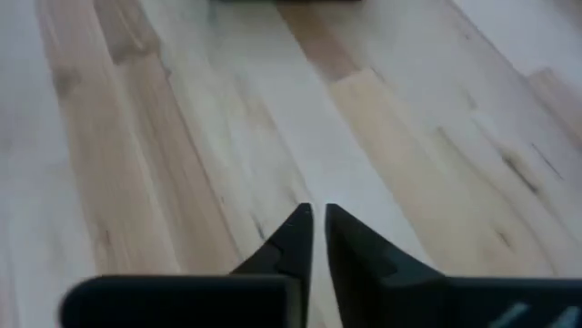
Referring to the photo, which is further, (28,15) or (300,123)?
(28,15)

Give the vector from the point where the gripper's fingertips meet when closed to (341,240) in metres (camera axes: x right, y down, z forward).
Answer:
(0.003, 0.001, -0.030)

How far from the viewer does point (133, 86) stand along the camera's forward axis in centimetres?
21.2

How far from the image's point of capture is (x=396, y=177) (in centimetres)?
18.6

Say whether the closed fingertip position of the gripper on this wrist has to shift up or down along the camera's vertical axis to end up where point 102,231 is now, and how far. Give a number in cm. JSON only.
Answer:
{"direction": "down", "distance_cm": 2.1}

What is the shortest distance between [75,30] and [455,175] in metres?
0.30

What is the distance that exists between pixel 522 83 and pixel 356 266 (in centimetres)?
22.1

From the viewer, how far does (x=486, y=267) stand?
0.17m

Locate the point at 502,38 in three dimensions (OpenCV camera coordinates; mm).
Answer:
(160, -97, 224)

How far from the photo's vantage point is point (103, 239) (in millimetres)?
174

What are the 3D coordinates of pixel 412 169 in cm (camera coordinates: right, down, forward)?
(7.6, 0.2, 18.8)

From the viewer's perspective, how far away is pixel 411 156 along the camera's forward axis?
191 mm

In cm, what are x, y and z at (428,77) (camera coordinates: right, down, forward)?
(9.8, -6.3, 21.2)

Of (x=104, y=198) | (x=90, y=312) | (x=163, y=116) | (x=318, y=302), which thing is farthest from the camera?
(x=163, y=116)

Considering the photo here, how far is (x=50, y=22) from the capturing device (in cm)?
23.3

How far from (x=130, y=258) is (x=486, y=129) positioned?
0.780 ft

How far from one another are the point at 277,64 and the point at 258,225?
117 millimetres

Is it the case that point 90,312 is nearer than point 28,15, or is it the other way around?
point 90,312

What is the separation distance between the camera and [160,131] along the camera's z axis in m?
0.20

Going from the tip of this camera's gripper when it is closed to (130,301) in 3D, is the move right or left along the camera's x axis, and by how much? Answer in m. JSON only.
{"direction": "left", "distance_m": 0.030}

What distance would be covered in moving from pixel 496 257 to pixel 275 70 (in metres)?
0.18

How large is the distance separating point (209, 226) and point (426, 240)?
5.01 inches

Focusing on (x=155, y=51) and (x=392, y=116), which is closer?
(x=392, y=116)

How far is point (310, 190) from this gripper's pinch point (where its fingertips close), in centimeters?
7.4

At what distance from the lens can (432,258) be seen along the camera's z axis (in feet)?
0.55

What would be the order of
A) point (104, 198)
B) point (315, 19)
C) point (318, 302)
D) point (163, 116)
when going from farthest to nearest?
point (315, 19) → point (163, 116) → point (104, 198) → point (318, 302)

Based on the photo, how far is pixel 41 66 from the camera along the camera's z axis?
219 mm
